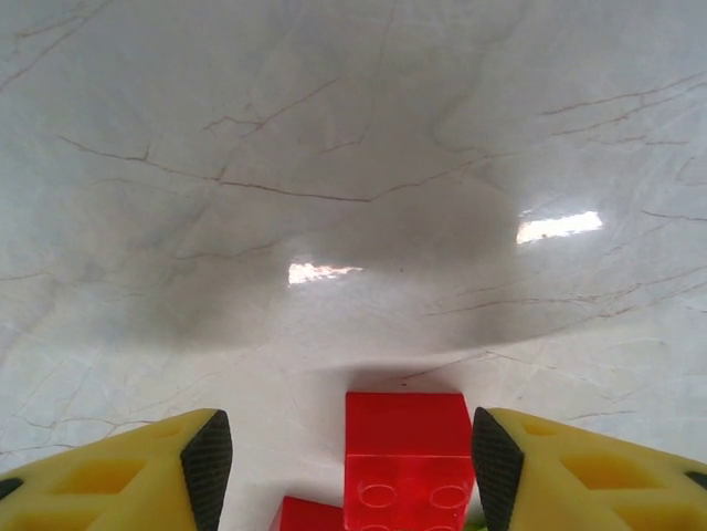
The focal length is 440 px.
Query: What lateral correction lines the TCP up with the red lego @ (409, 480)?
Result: Best guess: 0.6 in right.
